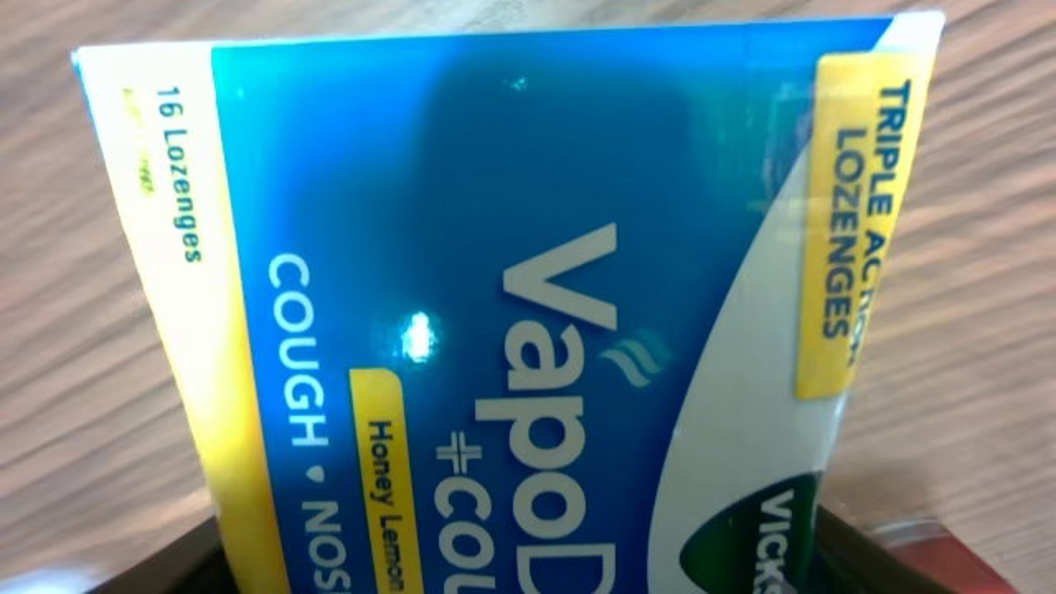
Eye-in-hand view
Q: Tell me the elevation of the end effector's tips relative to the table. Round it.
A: 2 inches
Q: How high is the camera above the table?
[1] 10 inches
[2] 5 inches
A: 2
